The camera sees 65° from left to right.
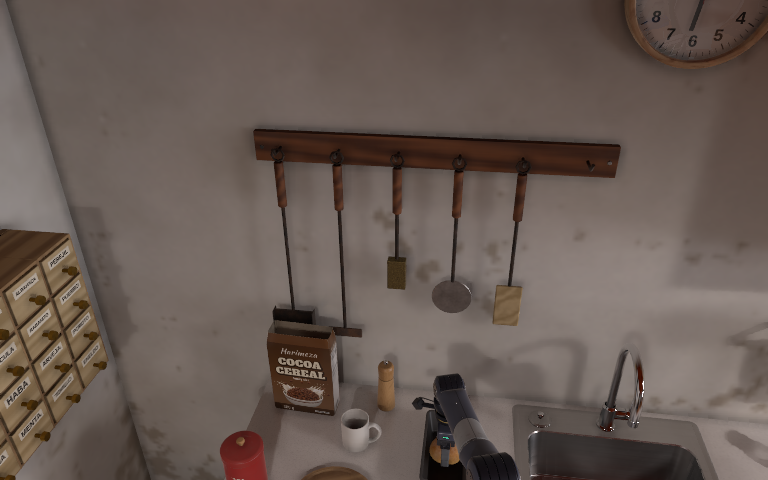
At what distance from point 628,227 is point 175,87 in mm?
1203

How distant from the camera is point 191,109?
1.54 m

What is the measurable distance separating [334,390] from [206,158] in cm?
76.2

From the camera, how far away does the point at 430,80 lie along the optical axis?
141.3 cm

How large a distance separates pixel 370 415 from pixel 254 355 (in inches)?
16.81

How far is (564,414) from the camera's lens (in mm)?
1811

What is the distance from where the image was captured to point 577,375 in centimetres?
178.6

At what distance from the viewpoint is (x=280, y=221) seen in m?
1.67

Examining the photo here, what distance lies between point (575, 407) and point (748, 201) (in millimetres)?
779

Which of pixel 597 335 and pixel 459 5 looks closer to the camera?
pixel 459 5

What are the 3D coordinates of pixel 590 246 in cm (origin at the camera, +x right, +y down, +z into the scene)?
(54.0, 1.7, 156.8)

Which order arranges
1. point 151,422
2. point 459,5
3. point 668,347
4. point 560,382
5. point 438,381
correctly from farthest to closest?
point 151,422
point 560,382
point 668,347
point 438,381
point 459,5

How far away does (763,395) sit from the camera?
5.658 ft

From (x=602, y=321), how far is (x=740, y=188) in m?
0.49

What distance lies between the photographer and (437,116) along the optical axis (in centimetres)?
145.4

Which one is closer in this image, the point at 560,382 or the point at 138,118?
the point at 138,118

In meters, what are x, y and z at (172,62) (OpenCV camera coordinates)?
(-0.524, -0.439, 1.483)

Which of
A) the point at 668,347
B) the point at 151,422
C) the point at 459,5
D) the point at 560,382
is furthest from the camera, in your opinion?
the point at 151,422

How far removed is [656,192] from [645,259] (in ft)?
0.63

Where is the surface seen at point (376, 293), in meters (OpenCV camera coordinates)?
(-0.022, 0.156, 1.743)

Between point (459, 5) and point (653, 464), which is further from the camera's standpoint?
point (653, 464)

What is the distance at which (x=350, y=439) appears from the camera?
1.67 metres

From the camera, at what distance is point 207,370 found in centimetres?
200.2
